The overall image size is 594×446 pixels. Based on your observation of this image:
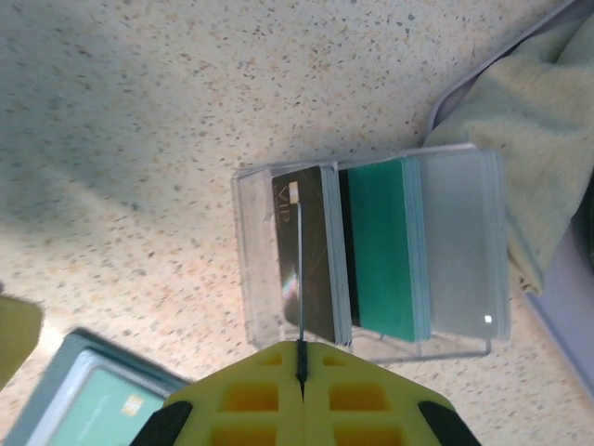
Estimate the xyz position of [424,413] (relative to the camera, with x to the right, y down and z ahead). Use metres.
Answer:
(0.021, 0.031, 0.059)

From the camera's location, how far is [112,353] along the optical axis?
21.0 cm

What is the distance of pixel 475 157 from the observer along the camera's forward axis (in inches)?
6.40

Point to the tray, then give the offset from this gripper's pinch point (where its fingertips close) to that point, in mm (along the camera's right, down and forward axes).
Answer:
(251, 279), offset (-30, -3, 128)

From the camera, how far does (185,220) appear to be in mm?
215

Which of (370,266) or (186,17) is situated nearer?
(370,266)

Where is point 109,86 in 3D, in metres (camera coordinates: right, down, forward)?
(-0.108, -0.080, 0.207)

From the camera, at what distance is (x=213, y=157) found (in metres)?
0.216

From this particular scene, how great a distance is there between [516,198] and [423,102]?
0.271 feet

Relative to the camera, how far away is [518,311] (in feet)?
0.810

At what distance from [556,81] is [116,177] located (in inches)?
10.08

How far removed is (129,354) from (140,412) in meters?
0.033

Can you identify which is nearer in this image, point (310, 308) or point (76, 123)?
point (310, 308)

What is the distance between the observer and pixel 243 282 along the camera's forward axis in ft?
0.724

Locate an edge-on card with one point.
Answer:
(302, 279)

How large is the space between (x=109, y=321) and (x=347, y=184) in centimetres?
15.9

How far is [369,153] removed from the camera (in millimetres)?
229

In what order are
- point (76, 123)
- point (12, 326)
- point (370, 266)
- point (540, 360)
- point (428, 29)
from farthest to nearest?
point (540, 360) → point (428, 29) → point (76, 123) → point (370, 266) → point (12, 326)

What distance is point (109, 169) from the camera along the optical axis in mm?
209
